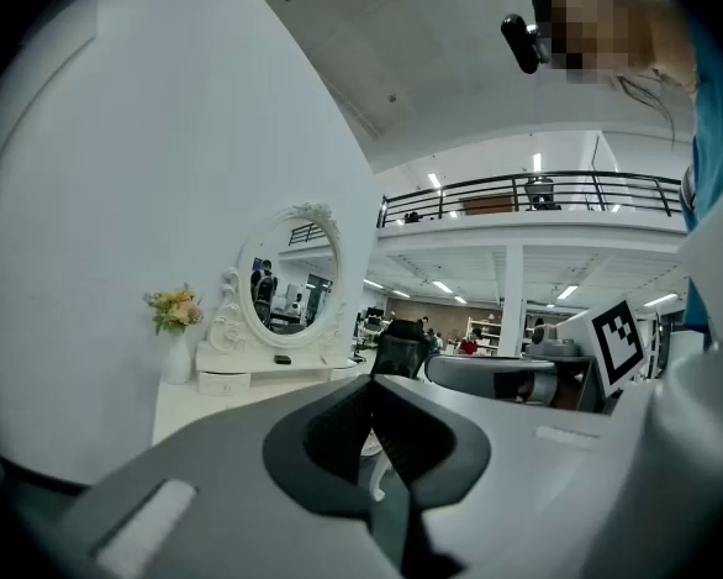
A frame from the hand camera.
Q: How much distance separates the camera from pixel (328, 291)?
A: 1.01 m
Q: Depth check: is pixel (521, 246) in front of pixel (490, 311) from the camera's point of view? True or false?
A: True
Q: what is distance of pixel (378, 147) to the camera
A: 3.87 m
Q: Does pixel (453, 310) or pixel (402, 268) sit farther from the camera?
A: Pixel (453, 310)
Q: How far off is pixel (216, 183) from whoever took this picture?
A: 0.55 m
